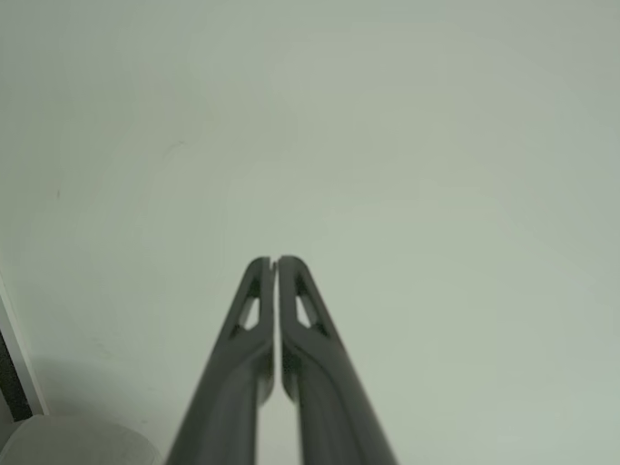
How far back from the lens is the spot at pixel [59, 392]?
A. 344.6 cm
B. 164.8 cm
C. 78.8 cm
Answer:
C.
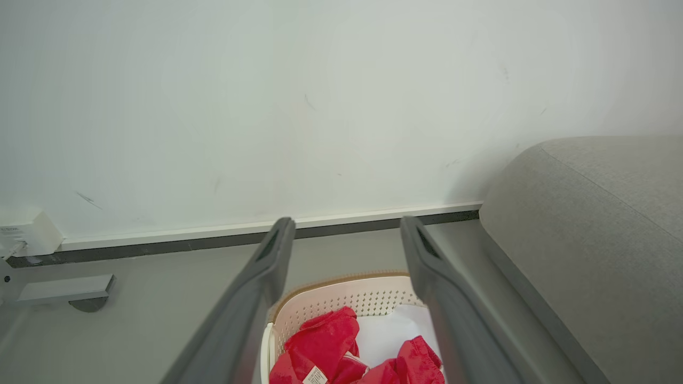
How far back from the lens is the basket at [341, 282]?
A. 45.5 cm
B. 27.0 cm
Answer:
A.
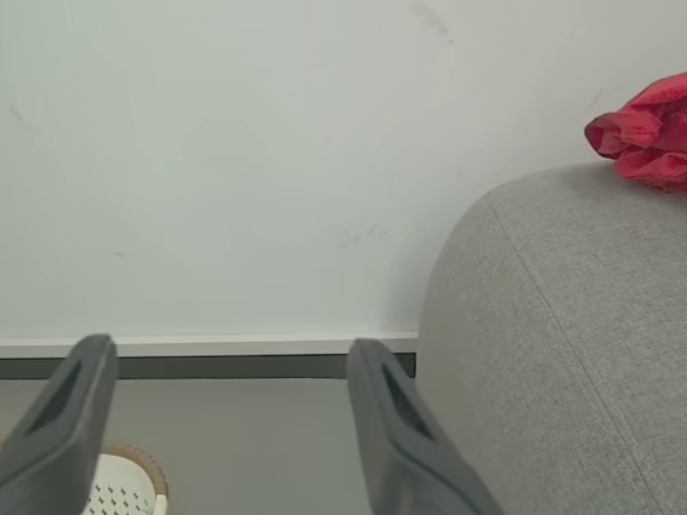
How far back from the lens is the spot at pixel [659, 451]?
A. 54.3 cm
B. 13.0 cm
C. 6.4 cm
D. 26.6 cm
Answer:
D.
